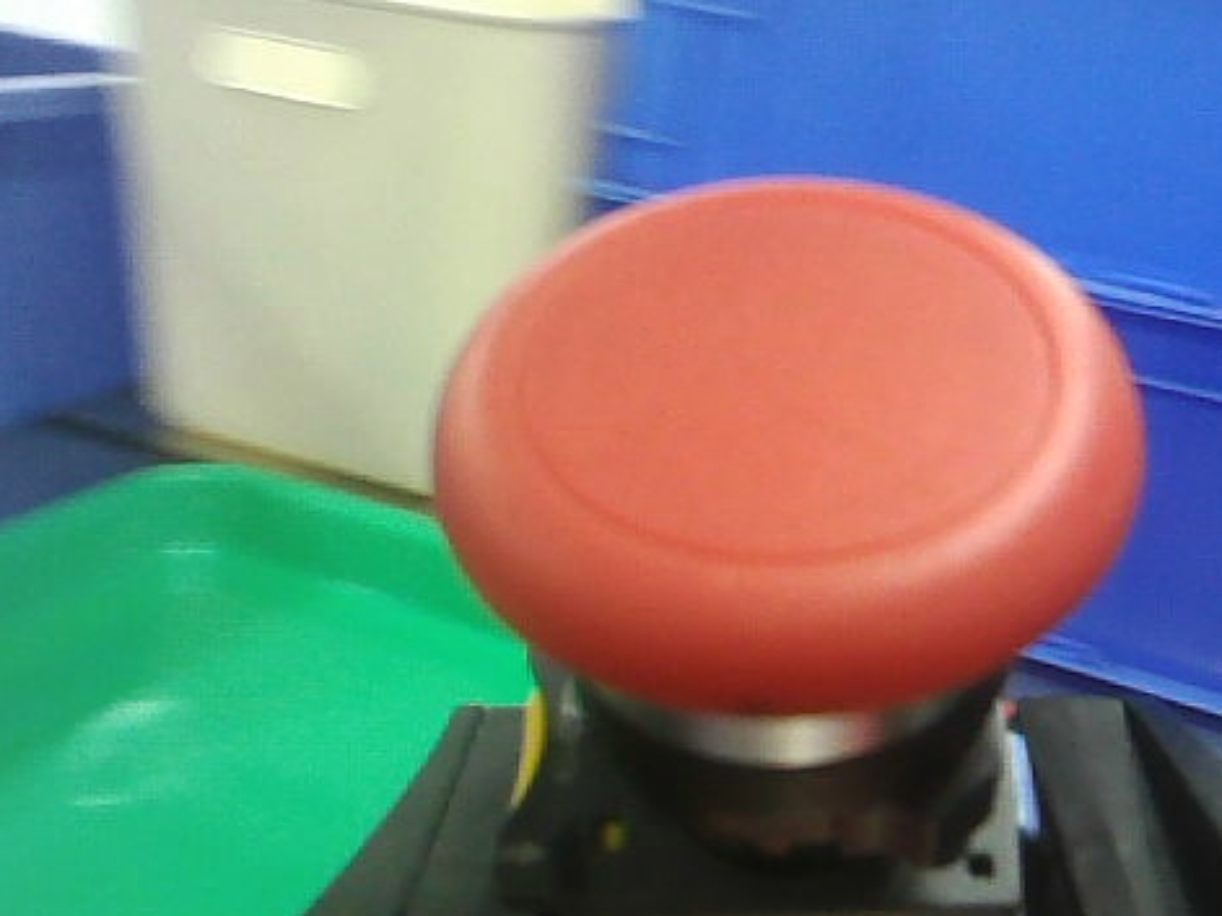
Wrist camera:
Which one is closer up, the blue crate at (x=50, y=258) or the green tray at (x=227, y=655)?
The green tray.

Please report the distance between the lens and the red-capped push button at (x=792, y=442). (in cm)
7.8 centimetres.

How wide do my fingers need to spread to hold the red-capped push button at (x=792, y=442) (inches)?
1.7 inches.

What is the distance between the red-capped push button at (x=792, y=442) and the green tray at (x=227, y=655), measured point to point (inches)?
18.4 inches.

